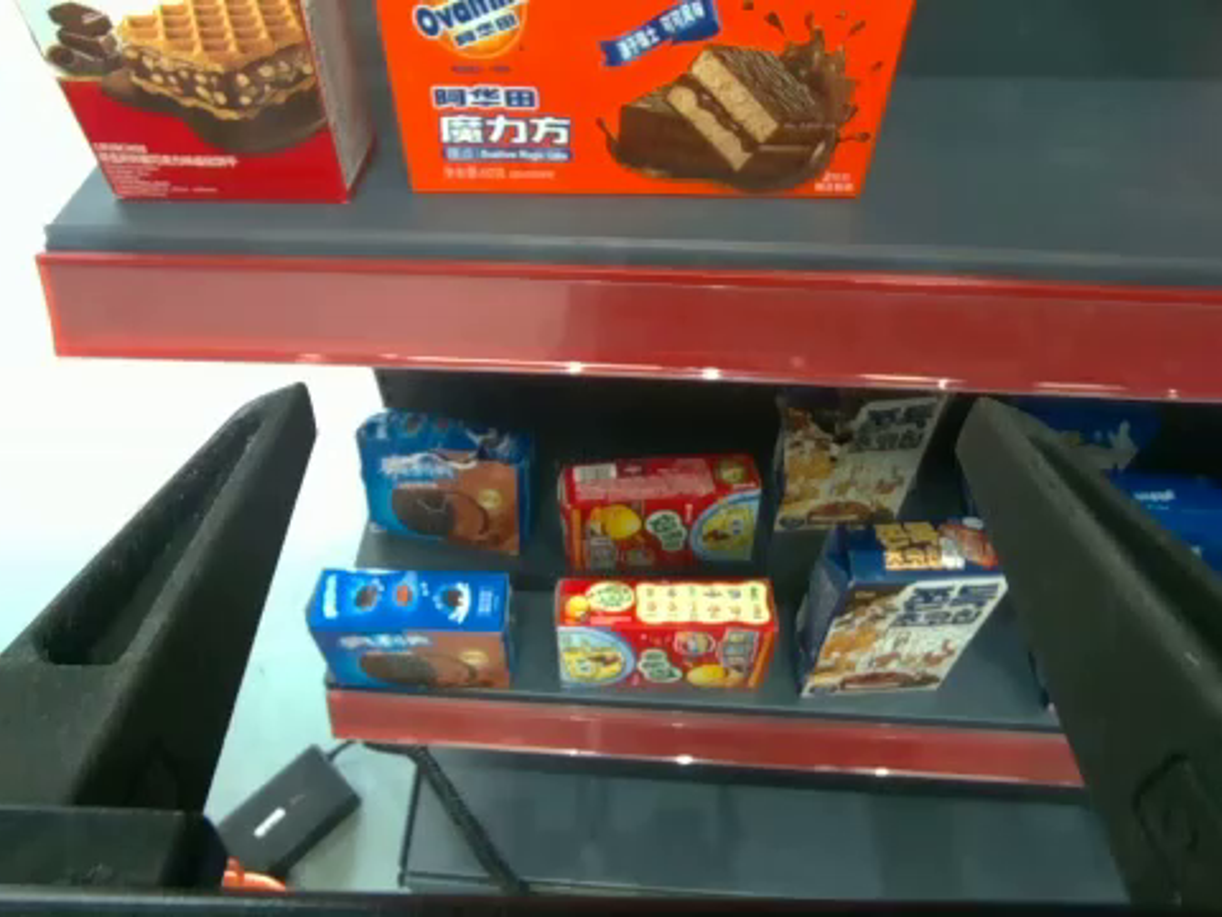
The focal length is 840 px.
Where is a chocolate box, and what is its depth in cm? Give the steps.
Position in the image: (210, 90)
Edges: (70, 100), (362, 100)
Size in the image = 362 - 70 = 292 px
True size: about 10.0 cm
Depth = focal length * true size / size in the image = 840 * 10.0 / 292 = 28.8 cm
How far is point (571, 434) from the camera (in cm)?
63.7
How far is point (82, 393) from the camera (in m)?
1.478
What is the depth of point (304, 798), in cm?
97.9
